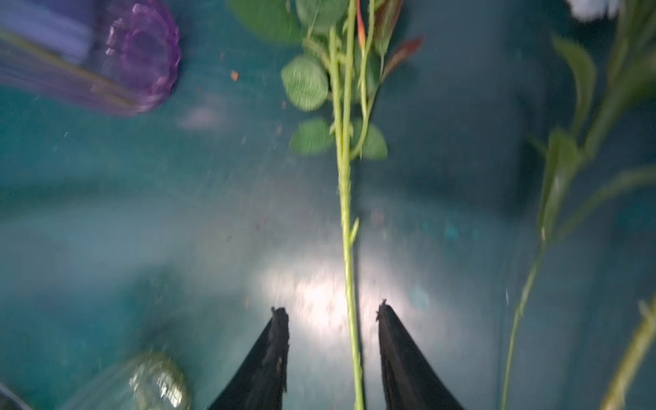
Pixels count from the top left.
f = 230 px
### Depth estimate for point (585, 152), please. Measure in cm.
11.8

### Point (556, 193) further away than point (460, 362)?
no

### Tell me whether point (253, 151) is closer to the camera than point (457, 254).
no

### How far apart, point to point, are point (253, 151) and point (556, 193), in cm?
19.4

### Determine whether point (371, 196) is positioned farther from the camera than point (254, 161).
no

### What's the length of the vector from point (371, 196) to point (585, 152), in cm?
11.2

